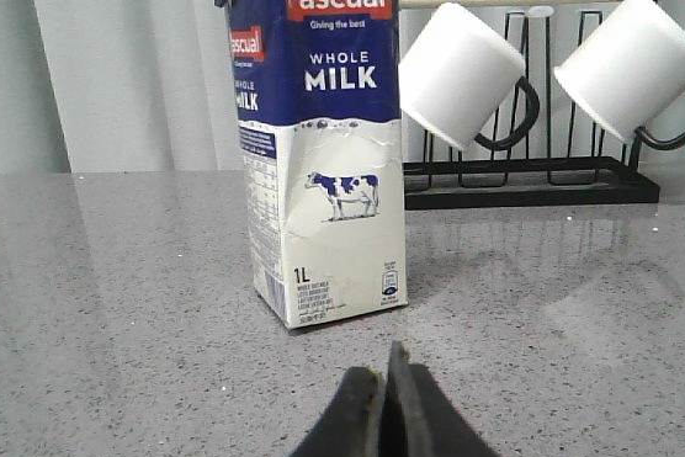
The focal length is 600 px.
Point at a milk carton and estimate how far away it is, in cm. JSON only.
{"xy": [314, 60], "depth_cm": 28.8}
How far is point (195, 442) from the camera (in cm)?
25.2
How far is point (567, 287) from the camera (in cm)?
38.3
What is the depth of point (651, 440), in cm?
24.3
